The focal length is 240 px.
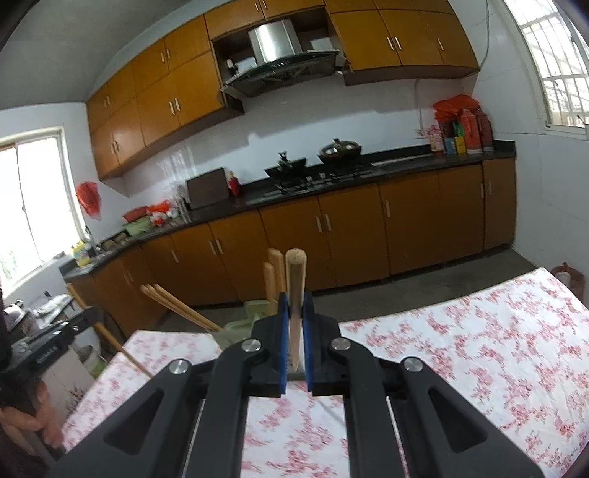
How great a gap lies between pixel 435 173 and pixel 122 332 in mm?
2410

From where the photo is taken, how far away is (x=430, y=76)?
1368 millimetres

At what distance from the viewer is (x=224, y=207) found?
5.478 feet

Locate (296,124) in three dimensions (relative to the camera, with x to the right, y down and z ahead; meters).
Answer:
(0.017, -0.927, 1.750)

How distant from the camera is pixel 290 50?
1.272 meters

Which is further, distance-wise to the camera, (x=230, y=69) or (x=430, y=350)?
(x=230, y=69)

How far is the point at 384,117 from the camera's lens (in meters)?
1.626

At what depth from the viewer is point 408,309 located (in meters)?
1.238

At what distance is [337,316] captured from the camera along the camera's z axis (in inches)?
54.71

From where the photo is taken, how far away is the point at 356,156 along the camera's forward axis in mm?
1485

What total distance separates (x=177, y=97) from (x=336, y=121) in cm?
127.8

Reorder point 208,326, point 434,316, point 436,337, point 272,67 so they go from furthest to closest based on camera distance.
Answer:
point 272,67 > point 434,316 > point 436,337 > point 208,326

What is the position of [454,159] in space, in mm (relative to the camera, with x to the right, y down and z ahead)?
(1078, -545, 1256)

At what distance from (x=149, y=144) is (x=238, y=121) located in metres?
0.790

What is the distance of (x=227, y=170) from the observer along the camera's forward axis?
195.2cm

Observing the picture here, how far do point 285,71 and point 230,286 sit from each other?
1.605 metres

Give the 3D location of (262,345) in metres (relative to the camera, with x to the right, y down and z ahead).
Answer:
(-0.011, 0.036, 0.074)

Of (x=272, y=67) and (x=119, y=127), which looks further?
(x=119, y=127)

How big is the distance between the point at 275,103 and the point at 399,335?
188.4 centimetres

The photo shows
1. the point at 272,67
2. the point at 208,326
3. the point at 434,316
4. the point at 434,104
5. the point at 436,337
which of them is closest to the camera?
the point at 208,326

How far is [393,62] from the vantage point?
1.162 m

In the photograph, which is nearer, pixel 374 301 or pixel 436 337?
pixel 436 337

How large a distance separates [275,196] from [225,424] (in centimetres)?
145.1
